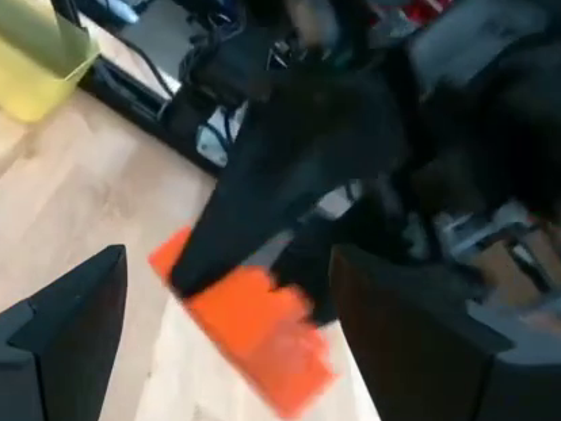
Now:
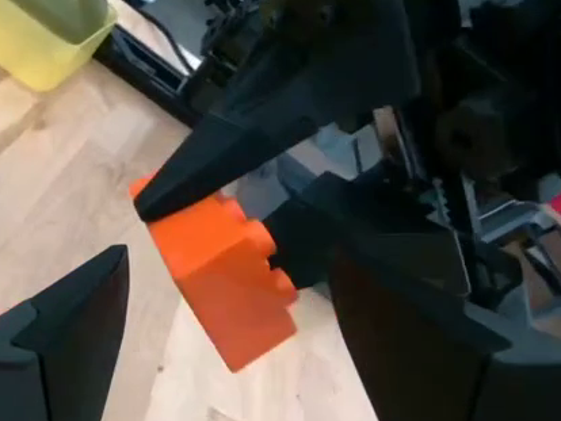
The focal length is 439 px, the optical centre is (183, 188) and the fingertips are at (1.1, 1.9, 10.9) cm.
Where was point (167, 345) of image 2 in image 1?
[155, 352]
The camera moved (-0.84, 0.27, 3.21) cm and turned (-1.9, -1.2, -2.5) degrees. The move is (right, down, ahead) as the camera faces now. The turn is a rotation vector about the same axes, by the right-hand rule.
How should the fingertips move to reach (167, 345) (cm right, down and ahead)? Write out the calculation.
Same point in image 1: (155, 352)
Lens distortion: small
Without the rotation = (155, 352) rotated by (1.9, 1.2, 2.5) degrees = (158, 334)
Shift in y = 334 - 345 = -11 px
Pixels from centre = 334 - 188 = 146 px
Depth = (focal length * move down - pixels from centre * move ahead) / shift = (439 * 0.27 - 146 * 3.21) / (-11) = (118.53 - 468.66) / (-11) = -350.13 / (-11) = 31.8 cm
Right of the camera = (x - centre x) * depth / focal length = (167 - 183) * 31.8 / 439 = -1.2 cm
Down from the camera = (y - centre y) * depth / focal length = (345 - 188) * 31.8 / 439 = 11.4 cm
Offset = (right, down, depth) - fingertips = (-1.2, 11.4, 31.8) - (1.1, 1.9, 10.9) = (-2.3, 9.5, 20.9) cm
If I closed now, would that point be between the fingertips? no
